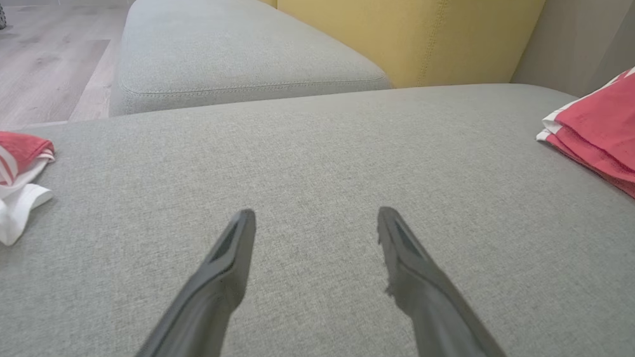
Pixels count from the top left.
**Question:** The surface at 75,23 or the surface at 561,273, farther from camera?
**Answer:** The surface at 75,23.

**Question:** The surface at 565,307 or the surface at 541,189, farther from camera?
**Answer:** The surface at 541,189.

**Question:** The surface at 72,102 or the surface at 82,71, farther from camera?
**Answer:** The surface at 82,71.

